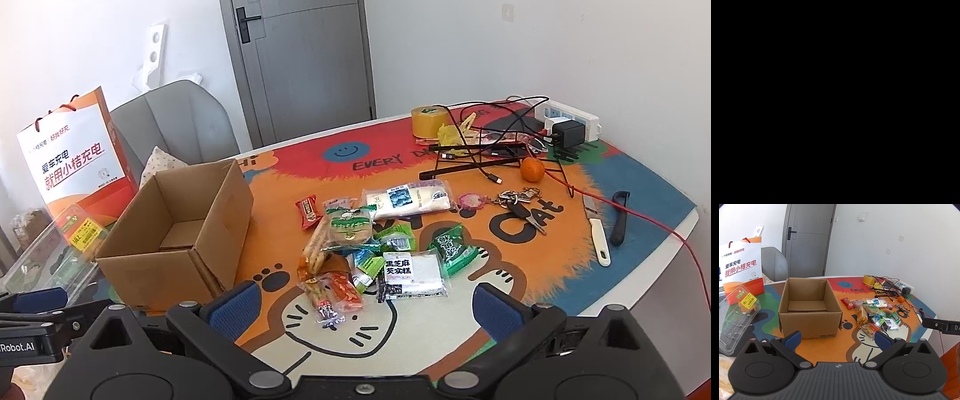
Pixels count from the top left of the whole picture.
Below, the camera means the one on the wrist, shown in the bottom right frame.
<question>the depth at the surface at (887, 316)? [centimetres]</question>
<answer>~45.8 centimetres</answer>
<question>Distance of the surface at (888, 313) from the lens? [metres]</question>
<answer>~0.486 metres</answer>
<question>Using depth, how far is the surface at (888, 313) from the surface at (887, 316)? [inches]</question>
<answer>~1.4 inches</answer>
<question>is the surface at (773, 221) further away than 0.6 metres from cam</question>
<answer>Yes</answer>
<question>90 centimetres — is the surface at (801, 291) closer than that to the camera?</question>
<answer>Yes</answer>
